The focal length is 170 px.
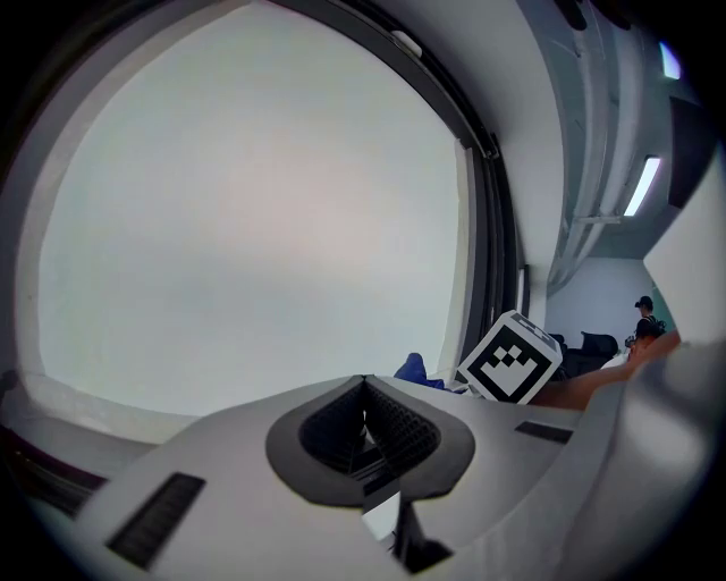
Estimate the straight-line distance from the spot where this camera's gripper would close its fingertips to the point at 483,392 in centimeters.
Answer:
9.6

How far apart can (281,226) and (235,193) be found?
0.176ft

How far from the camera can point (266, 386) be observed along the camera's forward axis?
14.3 cm

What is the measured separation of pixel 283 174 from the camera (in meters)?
0.145

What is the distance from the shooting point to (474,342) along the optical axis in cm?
38.2

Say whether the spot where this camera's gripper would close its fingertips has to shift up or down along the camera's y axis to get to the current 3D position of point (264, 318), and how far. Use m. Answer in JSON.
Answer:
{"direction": "up", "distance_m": 0.028}

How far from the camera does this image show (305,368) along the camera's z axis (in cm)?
16.8

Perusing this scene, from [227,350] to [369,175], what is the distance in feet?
0.868

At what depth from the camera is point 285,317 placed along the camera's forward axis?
15.6cm

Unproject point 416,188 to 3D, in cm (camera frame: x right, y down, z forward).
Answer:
(9.9, -18.9, 28.1)

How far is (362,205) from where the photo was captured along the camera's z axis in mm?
208

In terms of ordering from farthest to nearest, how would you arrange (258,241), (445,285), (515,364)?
(445,285)
(258,241)
(515,364)

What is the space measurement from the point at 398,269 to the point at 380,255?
42mm

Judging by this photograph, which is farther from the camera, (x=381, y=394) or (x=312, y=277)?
(x=312, y=277)

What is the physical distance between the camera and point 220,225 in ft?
0.382

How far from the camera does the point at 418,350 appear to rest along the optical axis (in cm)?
29.7

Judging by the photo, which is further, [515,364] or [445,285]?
[445,285]

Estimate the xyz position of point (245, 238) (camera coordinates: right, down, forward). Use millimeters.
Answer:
(-104, -46, 131)

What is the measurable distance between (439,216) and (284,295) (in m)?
0.339

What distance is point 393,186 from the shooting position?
24.1cm

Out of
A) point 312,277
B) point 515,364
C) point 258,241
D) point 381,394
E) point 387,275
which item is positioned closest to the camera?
point 381,394

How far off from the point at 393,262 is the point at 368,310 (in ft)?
0.267

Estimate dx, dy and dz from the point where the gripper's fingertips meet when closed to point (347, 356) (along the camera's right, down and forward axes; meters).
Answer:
(-0.027, 0.027, 0.092)

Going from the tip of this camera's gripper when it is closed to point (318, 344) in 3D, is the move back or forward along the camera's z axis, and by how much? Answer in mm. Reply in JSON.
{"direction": "forward", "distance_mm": 67}

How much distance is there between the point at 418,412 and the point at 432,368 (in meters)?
0.327

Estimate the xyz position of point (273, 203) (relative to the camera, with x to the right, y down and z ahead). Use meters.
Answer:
(-0.086, -0.084, 0.143)

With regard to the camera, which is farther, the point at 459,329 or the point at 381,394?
the point at 459,329
